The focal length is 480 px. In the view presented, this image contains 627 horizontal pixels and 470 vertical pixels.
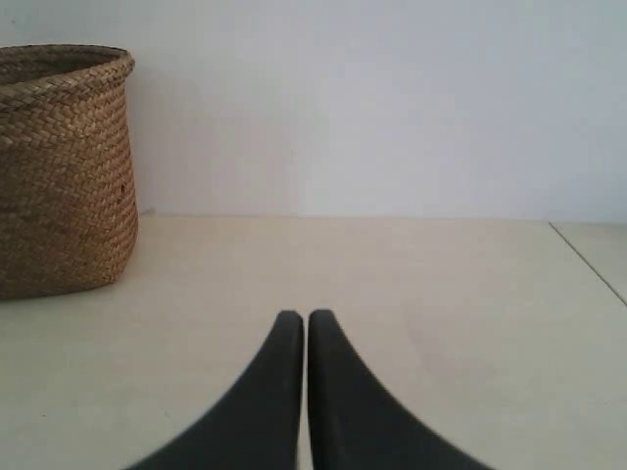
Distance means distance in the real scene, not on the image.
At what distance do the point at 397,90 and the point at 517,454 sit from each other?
425 mm

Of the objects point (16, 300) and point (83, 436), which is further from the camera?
point (16, 300)

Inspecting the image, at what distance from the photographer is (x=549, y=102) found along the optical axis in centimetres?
62.6

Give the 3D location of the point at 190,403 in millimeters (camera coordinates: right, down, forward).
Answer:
(-102, 162, 408)

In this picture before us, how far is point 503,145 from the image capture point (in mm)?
656

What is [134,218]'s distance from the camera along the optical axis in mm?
592

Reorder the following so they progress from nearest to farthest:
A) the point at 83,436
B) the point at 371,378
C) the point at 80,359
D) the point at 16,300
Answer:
the point at 371,378 < the point at 83,436 < the point at 80,359 < the point at 16,300

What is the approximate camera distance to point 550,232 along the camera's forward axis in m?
0.680

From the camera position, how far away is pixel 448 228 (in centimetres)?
68.9

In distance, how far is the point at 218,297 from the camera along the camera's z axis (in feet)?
1.765

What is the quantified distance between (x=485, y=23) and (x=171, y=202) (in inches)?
18.82

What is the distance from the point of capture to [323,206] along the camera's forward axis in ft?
2.315

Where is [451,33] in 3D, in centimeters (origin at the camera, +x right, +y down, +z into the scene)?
(16.8, -21.4, 58.7)

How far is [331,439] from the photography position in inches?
2.60

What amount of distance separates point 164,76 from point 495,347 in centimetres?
49.6

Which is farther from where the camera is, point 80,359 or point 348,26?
point 348,26

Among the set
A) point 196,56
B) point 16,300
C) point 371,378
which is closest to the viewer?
point 371,378

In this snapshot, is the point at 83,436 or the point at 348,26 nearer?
the point at 83,436

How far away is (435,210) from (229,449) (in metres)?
0.673

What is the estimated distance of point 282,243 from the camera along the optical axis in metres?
0.646

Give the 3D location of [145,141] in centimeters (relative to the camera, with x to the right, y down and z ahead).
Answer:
(-22.6, -9.5, 65.9)

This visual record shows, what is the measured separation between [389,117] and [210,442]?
606 millimetres

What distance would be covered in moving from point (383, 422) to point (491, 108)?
2.050 feet
